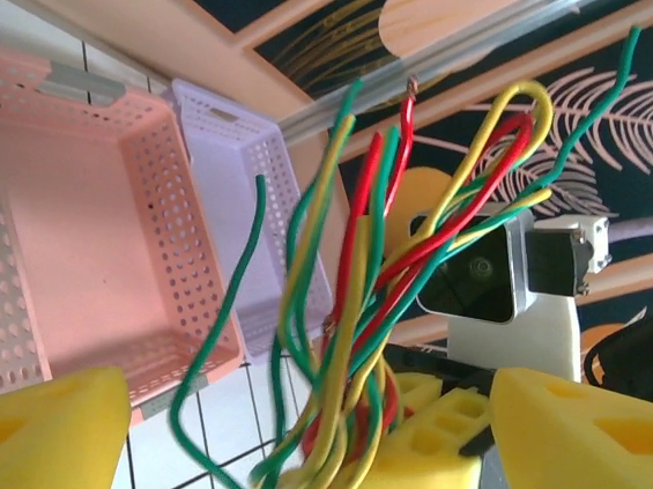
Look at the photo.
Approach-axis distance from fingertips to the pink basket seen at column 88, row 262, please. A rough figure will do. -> I'd say 12 in.
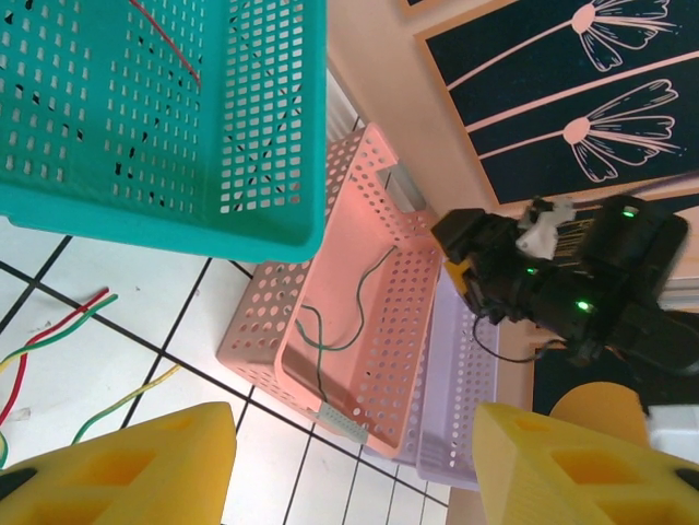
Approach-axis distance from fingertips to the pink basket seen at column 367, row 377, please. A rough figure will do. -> I'd say 13 in.
